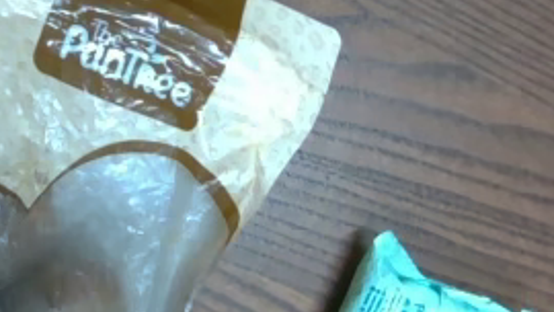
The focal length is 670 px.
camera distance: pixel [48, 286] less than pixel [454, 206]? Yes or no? Yes.
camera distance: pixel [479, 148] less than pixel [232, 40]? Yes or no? No.
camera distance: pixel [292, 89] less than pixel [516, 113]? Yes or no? Yes.
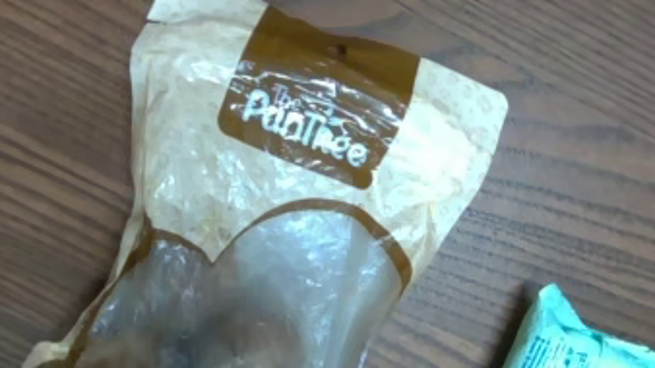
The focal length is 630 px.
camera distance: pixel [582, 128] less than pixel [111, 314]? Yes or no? No.
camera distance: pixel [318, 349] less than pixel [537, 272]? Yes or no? Yes.
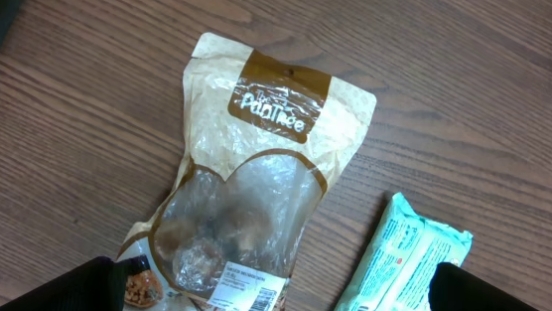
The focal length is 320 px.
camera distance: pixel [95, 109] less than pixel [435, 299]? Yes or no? No.
